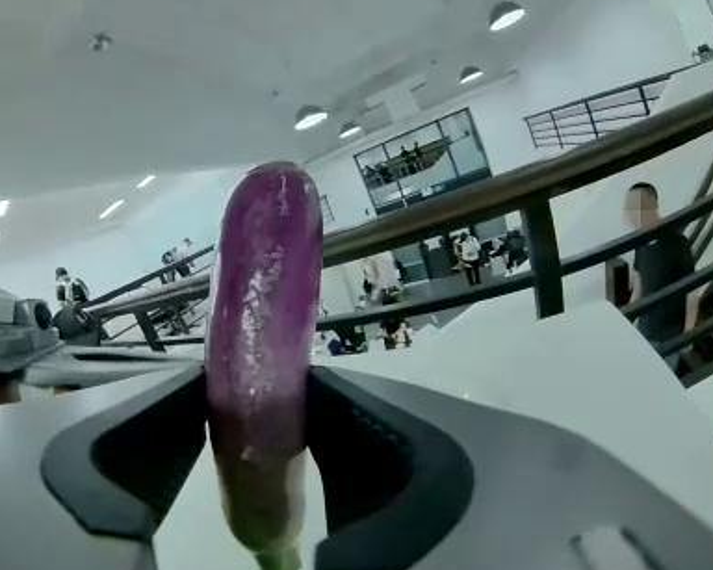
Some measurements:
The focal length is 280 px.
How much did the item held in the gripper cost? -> The photo can't tell.
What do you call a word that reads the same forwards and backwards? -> It is called a palindrome.
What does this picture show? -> It shows a gripper holding a purple eggplant in a bright indoor hall with dark railings and people in the background.
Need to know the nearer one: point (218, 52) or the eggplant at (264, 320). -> That would be the eggplant at (264, 320).
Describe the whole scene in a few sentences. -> A shiny purple eggplant is held upright between two black gripper fingers in the foreground. Behind it are dark metal railings and a large, white-walled indoor space with round ceiling lamps. Several people are standing or moving about in the background.
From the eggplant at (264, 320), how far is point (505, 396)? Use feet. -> Estimated: 1.5 ft.
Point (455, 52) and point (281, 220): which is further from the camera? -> Probably point (455, 52).
